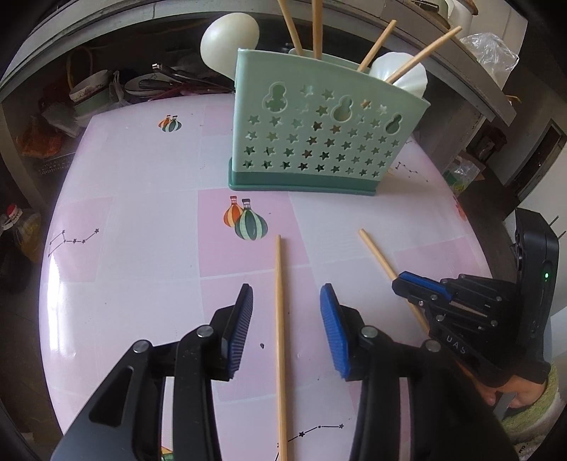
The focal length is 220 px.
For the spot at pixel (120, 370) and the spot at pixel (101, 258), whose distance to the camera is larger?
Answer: The spot at pixel (101, 258)
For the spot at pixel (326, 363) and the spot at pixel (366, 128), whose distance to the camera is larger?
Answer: The spot at pixel (366, 128)
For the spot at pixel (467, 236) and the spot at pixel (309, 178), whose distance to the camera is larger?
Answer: The spot at pixel (467, 236)
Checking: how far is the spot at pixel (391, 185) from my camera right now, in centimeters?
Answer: Around 28.8cm
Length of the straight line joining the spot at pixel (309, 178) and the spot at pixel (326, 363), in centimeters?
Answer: Around 18.0cm
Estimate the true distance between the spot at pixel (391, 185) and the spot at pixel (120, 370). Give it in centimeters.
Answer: Around 34.6cm
